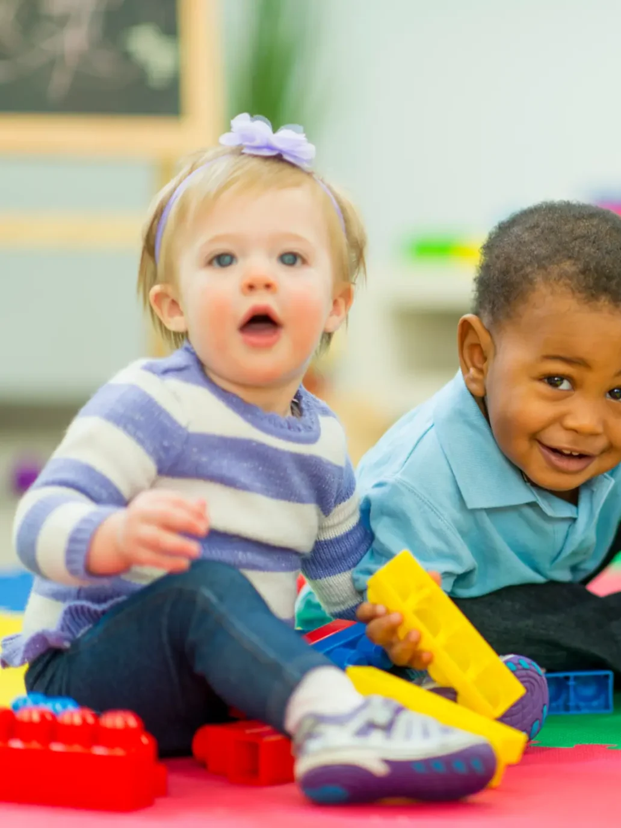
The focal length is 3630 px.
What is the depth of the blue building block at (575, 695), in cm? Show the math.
Opposite edges: (548, 693), (613, 691)
Actual span ≈ 4.8 cm
Span in pixels = √((613 − 548)² + (693 − 691)²) = 65 px
Distance = focal length × actual span ÷ span in pixels = 3630 × 4.8 ÷ 65 = 268.1 cm
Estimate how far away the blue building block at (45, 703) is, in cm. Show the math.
Opposite edges: (10, 702), (80, 706)
Actual span ≈ 4.5 cm
Span in pixels = √((80 − 10)² + (706 − 702)²) = 70 px
Distance = focal length × actual span ÷ span in pixels = 3630 × 4.5 ÷ 70 = 233.4 cm
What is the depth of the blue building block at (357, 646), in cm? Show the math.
Opposite edges: (313, 647), (382, 647)
Actual span ≈ 4.8 cm
Span in pixels = 382 − 313 = 69 px
Distance = focal length × actual span ÷ span in pixels = 3630 × 4.8 ÷ 69 = 252.5 cm
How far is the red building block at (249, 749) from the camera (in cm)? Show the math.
Opposite edges: (193, 753), (292, 753)
Actual span ≈ 6.4 cm
Span in pixels = 292 − 193 = 99 px
Distance = focal length × actual span ÷ span in pixels = 3630 × 6.4 ÷ 99 = 234.7 cm
